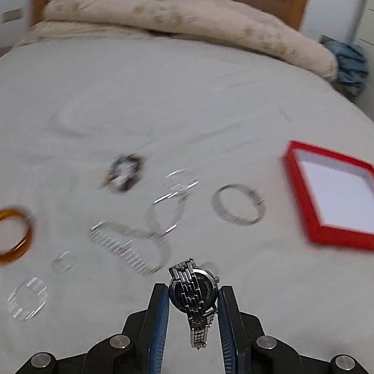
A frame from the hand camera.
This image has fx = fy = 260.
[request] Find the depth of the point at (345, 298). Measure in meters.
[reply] From the lens, the point at (345, 298) is about 0.25 meters away.
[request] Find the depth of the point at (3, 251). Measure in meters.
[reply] From the lens, the point at (3, 251) is about 0.24 meters away.
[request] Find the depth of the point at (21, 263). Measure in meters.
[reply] From the lens, the point at (21, 263) is about 0.23 meters away.
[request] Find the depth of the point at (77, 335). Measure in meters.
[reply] From the lens, the point at (77, 335) is about 0.19 meters away.
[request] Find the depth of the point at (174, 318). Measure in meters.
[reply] From the lens, the point at (174, 318) is about 0.22 meters away.
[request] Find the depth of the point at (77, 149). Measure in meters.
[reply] From the lens, the point at (77, 149) is about 0.39 meters away.
